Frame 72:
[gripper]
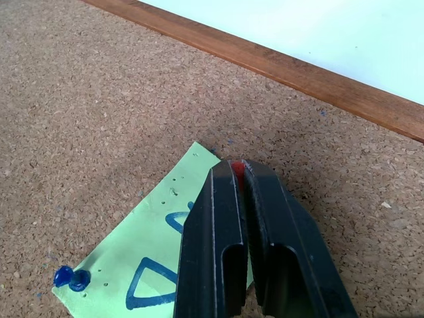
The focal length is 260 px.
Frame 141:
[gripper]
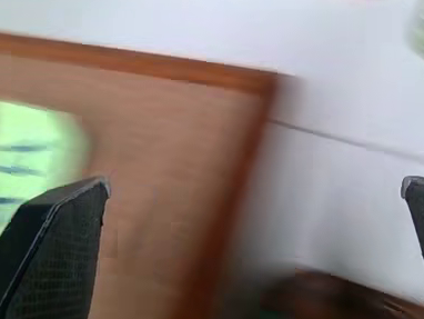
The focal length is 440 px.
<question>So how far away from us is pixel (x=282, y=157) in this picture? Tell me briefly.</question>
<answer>Judging by eye, pixel (x=282, y=157) is 8.3 inches from the camera.</answer>
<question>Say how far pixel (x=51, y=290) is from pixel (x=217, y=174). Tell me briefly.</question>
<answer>distance from pixel (x=51, y=290) to pixel (x=217, y=174) is roughly 5.6 inches</answer>
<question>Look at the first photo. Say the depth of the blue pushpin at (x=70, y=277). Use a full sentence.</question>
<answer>The distance between the lens and the blue pushpin at (x=70, y=277) is 3.5 inches.</answer>
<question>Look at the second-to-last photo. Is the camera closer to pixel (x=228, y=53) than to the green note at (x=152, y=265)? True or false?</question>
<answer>False.</answer>
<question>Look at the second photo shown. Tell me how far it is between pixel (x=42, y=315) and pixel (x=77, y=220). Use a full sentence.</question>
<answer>The segment joining pixel (x=42, y=315) and pixel (x=77, y=220) has a length of 0.8 inches.</answer>
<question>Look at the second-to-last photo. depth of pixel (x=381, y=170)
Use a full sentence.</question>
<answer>From where the picture was taken, pixel (x=381, y=170) is about 4.0 inches away.</answer>
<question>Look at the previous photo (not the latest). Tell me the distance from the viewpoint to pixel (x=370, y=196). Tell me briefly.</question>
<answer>Judging by eye, pixel (x=370, y=196) is 3.8 inches from the camera.</answer>
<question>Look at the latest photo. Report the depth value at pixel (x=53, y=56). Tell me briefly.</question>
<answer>Pixel (x=53, y=56) lies at roughly 11.4 inches from the camera.</answer>
